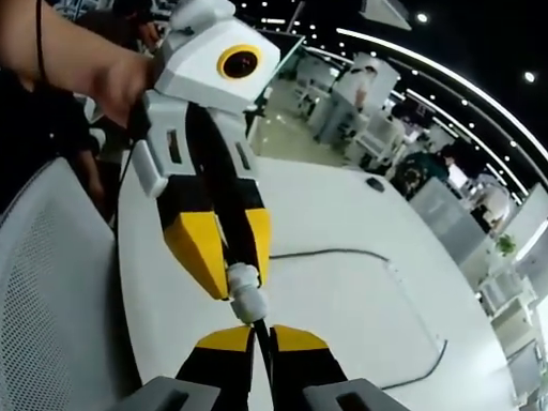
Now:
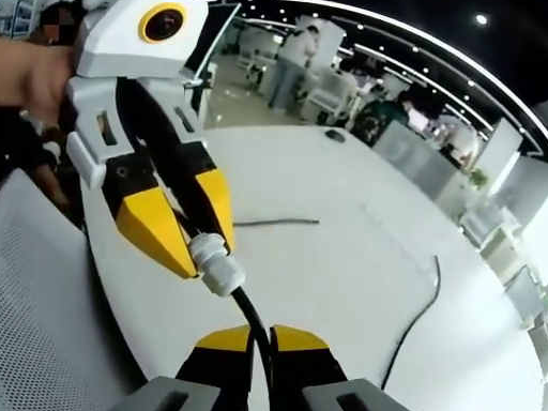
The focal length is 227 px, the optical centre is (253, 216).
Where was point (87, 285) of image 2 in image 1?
[106, 281]
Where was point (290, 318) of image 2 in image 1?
hidden
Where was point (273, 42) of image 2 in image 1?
[329, 74]
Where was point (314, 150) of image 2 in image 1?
[353, 196]
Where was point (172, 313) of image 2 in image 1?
[183, 328]
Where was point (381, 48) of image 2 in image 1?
[432, 97]
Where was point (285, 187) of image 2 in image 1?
[317, 229]
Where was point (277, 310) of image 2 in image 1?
hidden
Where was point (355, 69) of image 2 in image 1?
[405, 116]
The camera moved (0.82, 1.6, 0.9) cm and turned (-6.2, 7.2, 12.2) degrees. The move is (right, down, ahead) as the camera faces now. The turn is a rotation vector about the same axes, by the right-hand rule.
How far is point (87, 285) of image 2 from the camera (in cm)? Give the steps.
Same point in image 1: (106, 281)
Lens distortion: too large to triangulate
Depth by eye ≈ 24.3 cm
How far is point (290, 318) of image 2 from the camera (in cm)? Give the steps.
Same point in image 1: hidden, so can't triangulate
Depth by eye ≈ 29.5 cm
